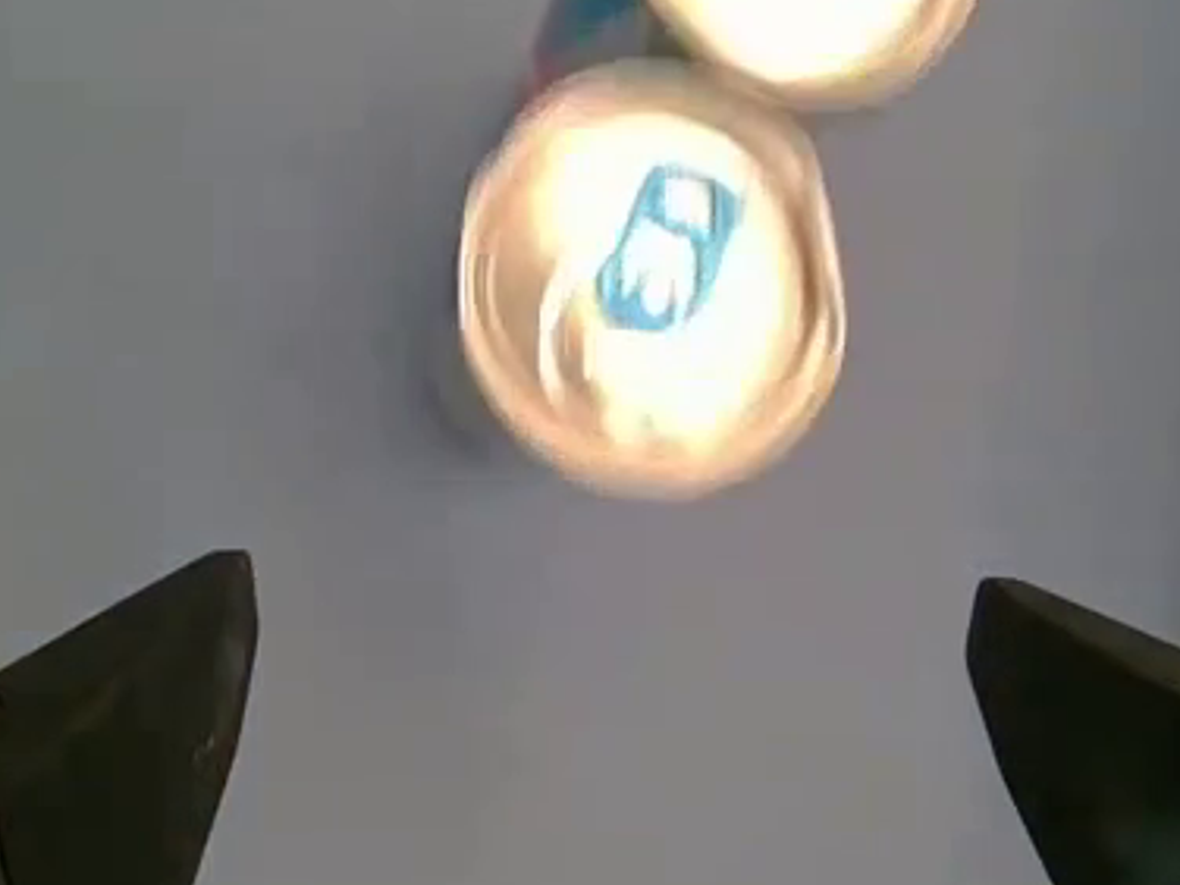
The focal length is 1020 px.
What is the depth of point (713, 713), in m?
0.269
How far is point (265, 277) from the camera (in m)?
0.251
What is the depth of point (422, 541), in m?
0.257
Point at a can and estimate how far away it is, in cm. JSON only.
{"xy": [651, 268], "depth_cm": 12.7}
